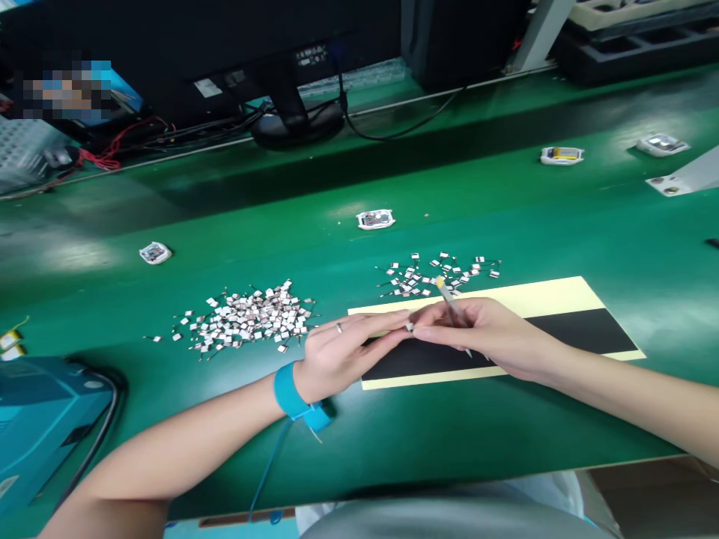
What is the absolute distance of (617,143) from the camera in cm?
35.8

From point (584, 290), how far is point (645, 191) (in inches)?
8.40

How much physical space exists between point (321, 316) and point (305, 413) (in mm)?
122

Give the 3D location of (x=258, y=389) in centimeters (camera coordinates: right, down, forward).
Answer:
(-9.5, 14.9, 21.1)

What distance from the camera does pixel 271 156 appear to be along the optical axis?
50.7 cm

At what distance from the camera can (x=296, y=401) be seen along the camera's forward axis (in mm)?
193

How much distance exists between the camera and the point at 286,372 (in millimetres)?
209

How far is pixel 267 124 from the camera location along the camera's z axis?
0.48 m

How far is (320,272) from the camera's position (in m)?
0.31

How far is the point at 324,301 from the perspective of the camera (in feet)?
0.93

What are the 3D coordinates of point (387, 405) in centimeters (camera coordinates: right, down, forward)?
(2.7, 17.9, 22.7)

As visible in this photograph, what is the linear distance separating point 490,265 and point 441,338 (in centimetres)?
15.5

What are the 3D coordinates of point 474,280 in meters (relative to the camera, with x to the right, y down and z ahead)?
(0.134, 0.017, 0.274)

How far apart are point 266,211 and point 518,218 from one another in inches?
14.96

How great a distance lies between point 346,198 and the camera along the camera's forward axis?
381 millimetres

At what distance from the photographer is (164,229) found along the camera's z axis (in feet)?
1.35

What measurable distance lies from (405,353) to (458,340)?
8.9 cm
